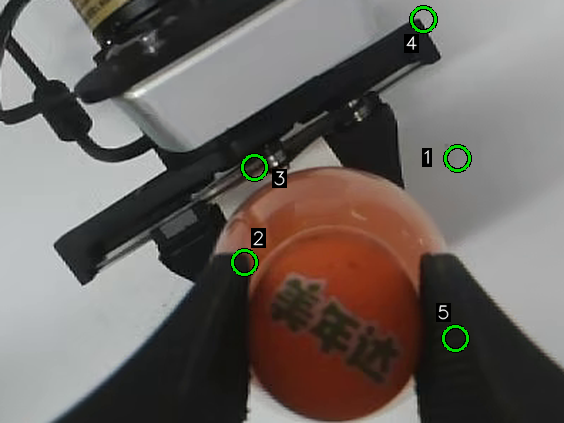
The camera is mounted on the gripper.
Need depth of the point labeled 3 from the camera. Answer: approximately 30.4 cm
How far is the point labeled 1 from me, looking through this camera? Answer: approximately 38.7 cm
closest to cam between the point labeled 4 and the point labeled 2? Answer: the point labeled 2
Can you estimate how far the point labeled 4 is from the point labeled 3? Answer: approximately 15.2 cm
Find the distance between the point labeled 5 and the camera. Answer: approximately 9.1 cm
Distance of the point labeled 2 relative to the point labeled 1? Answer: approximately 29.3 cm
